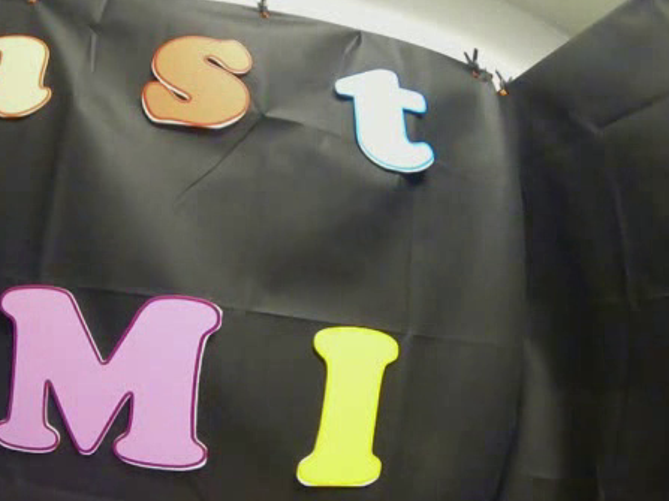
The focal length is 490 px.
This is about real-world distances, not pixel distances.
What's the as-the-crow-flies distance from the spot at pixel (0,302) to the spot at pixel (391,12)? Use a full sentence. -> The distance of the spot at pixel (0,302) from the spot at pixel (391,12) is about 115.3 centimetres.
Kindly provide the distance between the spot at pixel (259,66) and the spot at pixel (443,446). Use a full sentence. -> The vector from the spot at pixel (259,66) to the spot at pixel (443,446) has a length of 84.9 centimetres.
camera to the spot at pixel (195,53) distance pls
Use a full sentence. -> The spot at pixel (195,53) has a depth from the camera of 82.0 centimetres.
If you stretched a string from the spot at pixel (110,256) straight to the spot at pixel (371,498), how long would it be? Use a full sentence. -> In the real scene, the spot at pixel (110,256) and the spot at pixel (371,498) are separated by 63.2 centimetres, point to point.
